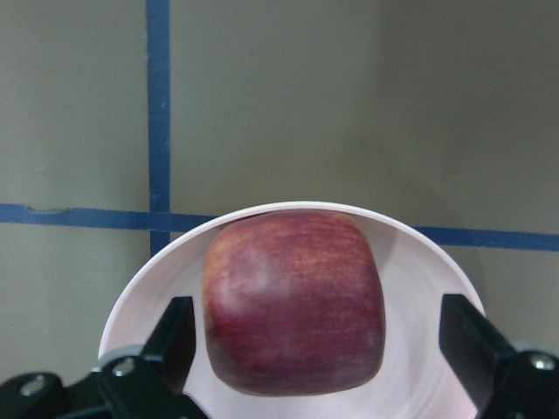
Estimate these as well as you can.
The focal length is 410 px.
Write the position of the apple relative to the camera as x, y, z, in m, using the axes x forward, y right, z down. (0.137, 0.002, 0.033)
